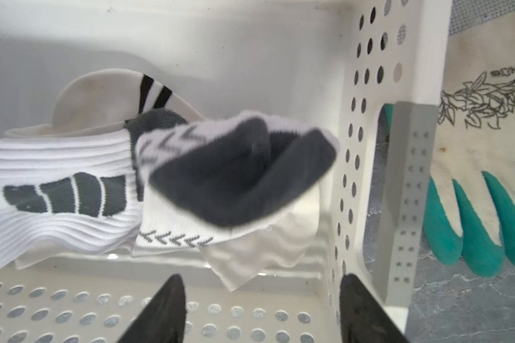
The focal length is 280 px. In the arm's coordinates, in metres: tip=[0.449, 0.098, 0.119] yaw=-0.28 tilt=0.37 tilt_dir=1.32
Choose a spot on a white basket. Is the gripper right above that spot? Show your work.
White basket: at (27, 8)
Where the gripper would land: (263, 196)
Offset right in the image ≈ -0.152 m
Offset up in the image ≈ 0.117 m
Image right, in the arm's axes = (cos(yaw), sin(yaw)) = (cos(-0.28), sin(-0.28)) = (0.961, -0.276)
Image up, in the arm's axes = (-sin(yaw), cos(yaw)) = (0.276, 0.961)
Move = offset right * image right + offset up * image up = -0.152 * (0.961, -0.276) + 0.117 * (0.276, 0.961) = (-0.114, 0.154) m
Target = tip + move = (0.449, 0.098) + (-0.114, 0.154) = (0.335, 0.252) m
Distance to move = sqrt((-0.114)^2 + 0.154^2) = 0.192 m
Lined up (within 0.02 m)? 0.192 >= 0.02, so no
